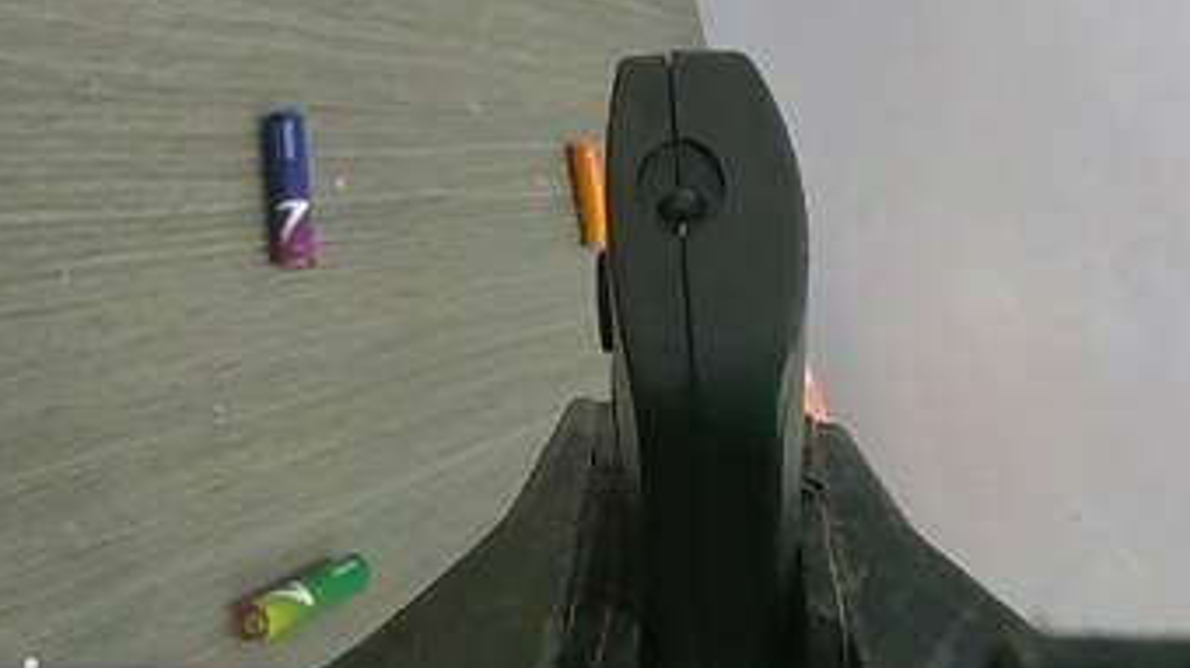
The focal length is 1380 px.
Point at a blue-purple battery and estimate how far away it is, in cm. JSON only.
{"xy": [281, 131], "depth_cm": 37.2}
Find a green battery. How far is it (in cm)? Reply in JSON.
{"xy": [320, 585], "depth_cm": 34.3}
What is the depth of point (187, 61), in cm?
35.1
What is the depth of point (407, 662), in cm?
8.0
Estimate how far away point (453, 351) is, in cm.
44.4
